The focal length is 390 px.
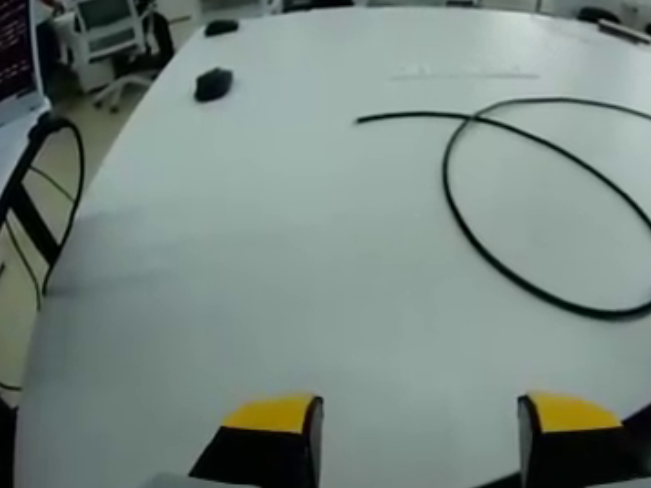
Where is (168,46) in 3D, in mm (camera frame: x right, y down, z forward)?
(-1316, -1477, 2570)

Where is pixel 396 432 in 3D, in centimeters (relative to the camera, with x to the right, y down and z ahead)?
(3.9, 11.8, 21.7)

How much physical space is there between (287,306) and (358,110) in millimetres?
320

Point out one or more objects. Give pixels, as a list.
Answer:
- cable (445, 177)

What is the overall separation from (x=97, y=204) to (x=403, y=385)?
401 millimetres

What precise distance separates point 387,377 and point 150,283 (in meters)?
0.220

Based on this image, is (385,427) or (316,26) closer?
(385,427)

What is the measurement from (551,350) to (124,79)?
3264 mm

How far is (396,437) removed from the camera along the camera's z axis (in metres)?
0.215

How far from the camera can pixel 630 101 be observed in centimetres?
51.8

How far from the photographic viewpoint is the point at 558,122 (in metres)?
0.458

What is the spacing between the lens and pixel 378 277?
304 millimetres

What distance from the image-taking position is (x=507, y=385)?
226 millimetres

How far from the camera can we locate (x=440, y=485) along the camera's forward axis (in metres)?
0.189

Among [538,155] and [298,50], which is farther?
[298,50]

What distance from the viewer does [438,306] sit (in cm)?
27.9

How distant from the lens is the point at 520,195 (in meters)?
0.356

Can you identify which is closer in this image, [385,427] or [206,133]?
[385,427]
